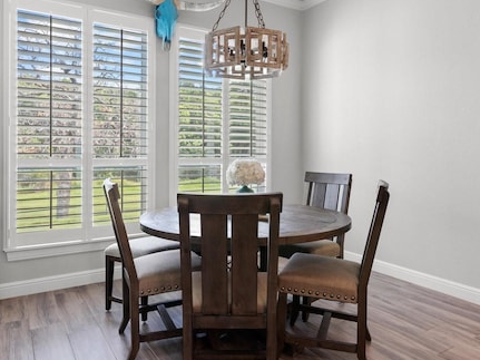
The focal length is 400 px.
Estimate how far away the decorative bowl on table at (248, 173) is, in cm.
264.1
